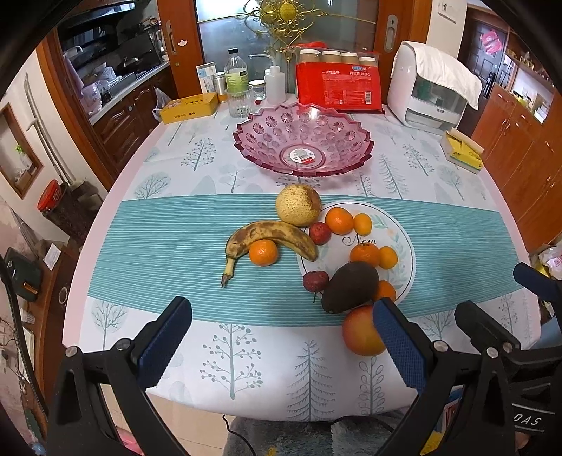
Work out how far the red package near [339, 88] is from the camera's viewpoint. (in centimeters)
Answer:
Its depth is about 49.1 cm.
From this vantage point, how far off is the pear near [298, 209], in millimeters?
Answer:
Roughly 301 mm.
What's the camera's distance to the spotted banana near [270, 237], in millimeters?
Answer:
316 mm.
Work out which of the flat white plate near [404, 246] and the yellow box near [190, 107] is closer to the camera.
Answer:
That's the flat white plate.
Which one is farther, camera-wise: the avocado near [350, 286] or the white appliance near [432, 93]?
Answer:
Looks like the white appliance.
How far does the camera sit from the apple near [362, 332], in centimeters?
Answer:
21.4 cm or so.
